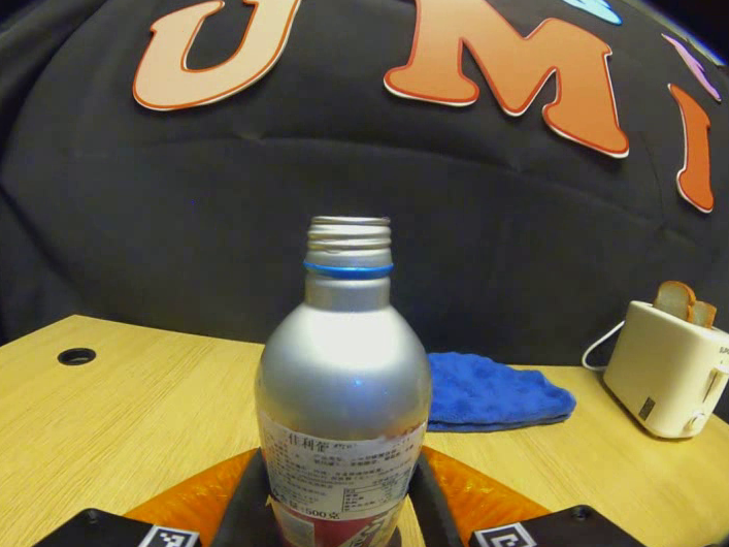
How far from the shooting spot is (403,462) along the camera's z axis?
0.09 meters

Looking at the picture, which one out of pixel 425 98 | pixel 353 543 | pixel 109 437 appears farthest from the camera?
pixel 425 98

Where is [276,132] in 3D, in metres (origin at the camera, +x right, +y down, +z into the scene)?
(-0.099, -0.195, 0.353)

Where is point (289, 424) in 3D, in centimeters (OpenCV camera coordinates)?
(-2.0, 4.7, 8.0)

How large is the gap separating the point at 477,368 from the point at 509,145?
1.013 ft

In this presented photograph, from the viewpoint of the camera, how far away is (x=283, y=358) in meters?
0.09

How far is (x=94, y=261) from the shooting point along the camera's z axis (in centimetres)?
38.6

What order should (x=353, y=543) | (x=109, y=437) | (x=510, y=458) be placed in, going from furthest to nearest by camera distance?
(x=510, y=458) → (x=109, y=437) → (x=353, y=543)

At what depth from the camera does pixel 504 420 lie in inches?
10.18

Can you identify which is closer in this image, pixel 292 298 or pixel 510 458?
pixel 510 458

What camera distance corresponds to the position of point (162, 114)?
1.130ft

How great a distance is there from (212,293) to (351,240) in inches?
14.71

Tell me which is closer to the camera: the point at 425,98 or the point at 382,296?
the point at 382,296

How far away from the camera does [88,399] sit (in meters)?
0.21

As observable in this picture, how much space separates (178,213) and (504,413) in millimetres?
456

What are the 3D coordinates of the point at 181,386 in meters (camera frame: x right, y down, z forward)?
(-0.185, 0.127, 0.280)

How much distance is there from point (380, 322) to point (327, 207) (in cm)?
30.5

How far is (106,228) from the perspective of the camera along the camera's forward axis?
375 mm

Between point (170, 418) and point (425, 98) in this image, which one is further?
point (425, 98)

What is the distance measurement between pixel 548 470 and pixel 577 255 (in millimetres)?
322

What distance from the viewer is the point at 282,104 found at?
345 millimetres

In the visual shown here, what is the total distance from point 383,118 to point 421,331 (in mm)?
303

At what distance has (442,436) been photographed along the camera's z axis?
0.843 feet
